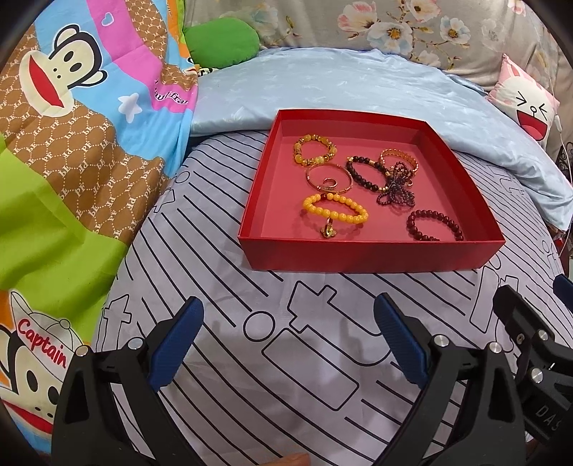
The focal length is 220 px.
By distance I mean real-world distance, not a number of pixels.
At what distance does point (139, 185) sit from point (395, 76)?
744 millimetres

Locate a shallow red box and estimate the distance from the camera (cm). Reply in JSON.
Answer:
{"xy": [372, 255], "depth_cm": 15.5}

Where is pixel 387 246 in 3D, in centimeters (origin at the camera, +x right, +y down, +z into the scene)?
(7.1, 1.0, 14.4)

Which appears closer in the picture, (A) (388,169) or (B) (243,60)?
(A) (388,169)

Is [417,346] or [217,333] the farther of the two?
[217,333]

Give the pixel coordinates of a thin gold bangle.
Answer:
(329,178)

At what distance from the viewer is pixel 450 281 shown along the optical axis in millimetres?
164

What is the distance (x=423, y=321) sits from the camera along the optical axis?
5.84 inches

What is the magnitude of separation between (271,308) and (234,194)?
14.4 cm

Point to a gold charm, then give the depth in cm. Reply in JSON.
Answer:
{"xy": [329, 230], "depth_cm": 20.7}

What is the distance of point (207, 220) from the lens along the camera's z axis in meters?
0.232

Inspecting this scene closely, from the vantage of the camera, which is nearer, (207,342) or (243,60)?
(207,342)

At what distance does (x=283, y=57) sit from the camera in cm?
66.4

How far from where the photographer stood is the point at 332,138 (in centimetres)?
31.5

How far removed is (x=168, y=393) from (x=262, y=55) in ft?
3.564

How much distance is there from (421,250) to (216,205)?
0.214 meters

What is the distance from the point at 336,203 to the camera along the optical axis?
0.232 metres

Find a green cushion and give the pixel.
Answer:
(222, 41)

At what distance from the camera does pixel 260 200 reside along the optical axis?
0.212m

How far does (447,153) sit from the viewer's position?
8.71 inches

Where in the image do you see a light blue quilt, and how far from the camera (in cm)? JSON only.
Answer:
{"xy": [340, 82], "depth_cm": 41.8}

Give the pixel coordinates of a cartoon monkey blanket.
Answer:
(71,125)

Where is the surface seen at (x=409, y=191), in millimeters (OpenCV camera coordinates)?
(145, -49, 227)
